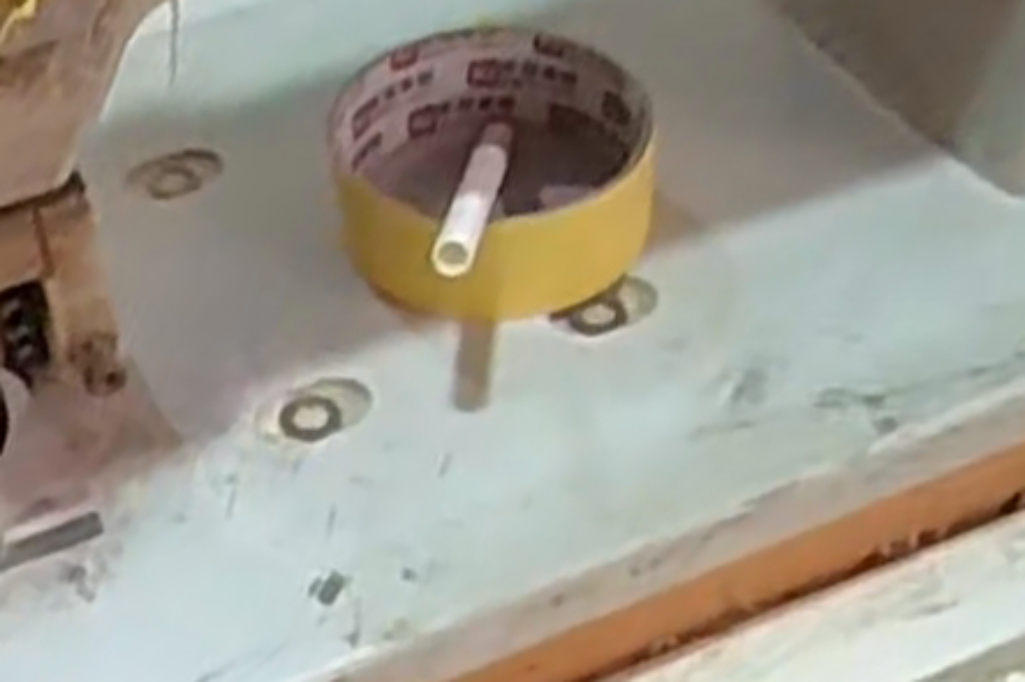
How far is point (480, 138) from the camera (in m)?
0.431
